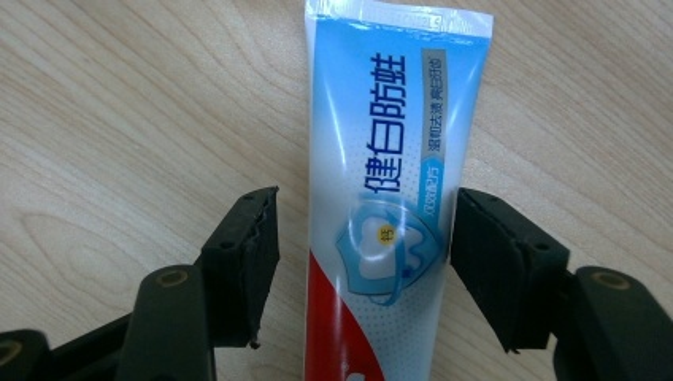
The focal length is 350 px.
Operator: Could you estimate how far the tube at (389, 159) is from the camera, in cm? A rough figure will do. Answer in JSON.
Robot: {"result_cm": 10}
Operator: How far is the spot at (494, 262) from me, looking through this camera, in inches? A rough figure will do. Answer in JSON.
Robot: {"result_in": 3}
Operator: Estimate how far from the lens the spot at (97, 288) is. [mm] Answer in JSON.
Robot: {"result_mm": 124}
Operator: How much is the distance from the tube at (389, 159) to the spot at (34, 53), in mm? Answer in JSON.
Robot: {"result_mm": 122}
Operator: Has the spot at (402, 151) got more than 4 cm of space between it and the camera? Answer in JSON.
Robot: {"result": true}
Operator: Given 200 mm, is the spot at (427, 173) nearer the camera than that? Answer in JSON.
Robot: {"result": true}
